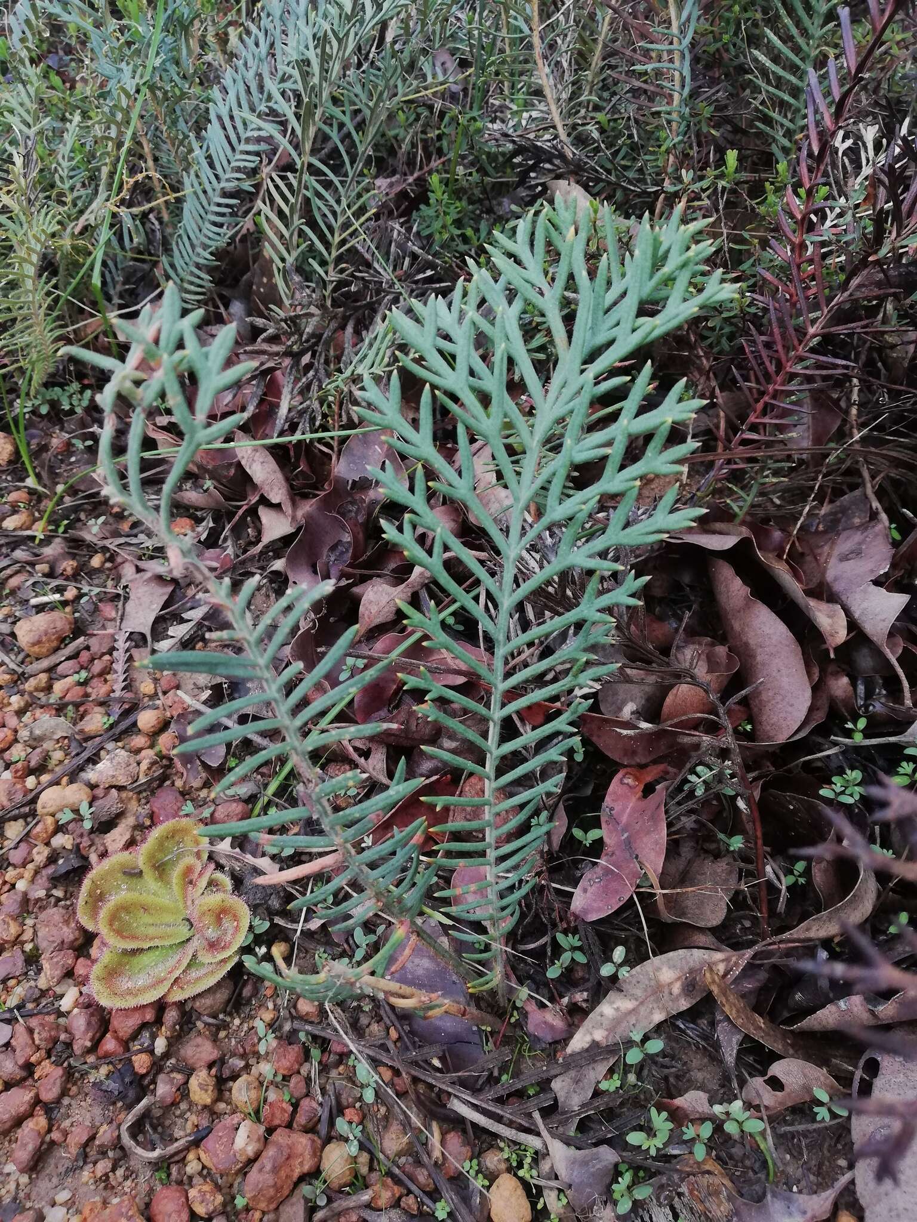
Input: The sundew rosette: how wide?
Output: Around 5.0 centimeters.
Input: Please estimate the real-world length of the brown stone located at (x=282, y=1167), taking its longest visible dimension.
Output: Around 2.6 centimeters.
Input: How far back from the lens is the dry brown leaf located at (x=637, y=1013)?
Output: Around 28.9 centimeters.
